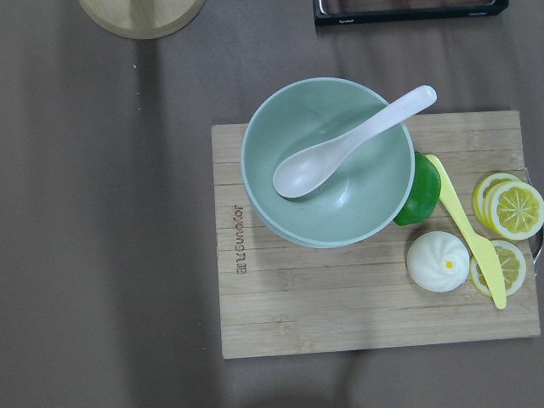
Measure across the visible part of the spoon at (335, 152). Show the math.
Actual span: about 14.9 cm
Opposite edges: (275, 189), (435, 92)
Span in the image = sqrt((435 - 275)^2 + (189 - 92)^2) = 187 px
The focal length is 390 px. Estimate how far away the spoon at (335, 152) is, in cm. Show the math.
Distance from the camera = focal length * actual span / span in the image = 390 * 14.9 / 187 = 31.1 cm
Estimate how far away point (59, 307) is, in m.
0.400
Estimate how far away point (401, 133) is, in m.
0.311
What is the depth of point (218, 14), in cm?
43.0
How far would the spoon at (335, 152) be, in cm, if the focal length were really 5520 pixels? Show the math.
Distance from the camera = focal length * actual span / span in the image = 5520 * 14.9 / 187 = 439.8 cm
